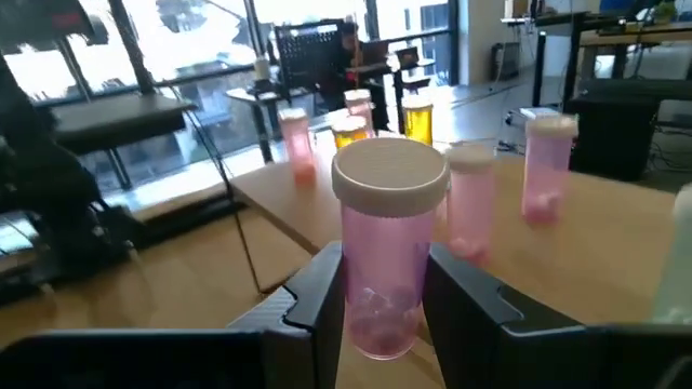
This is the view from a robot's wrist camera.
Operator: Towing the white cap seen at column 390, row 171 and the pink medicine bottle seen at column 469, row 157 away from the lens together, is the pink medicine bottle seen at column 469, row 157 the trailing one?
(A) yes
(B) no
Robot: (B)
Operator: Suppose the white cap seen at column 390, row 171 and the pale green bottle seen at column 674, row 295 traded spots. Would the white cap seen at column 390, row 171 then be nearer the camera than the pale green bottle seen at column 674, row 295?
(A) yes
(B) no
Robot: (B)
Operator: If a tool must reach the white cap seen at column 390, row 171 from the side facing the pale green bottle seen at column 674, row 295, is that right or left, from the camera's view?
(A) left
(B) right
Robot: (B)
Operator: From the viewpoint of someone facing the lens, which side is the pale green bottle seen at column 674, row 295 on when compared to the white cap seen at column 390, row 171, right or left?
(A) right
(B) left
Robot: (B)
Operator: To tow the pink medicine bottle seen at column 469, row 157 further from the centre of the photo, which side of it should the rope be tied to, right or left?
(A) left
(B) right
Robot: (B)
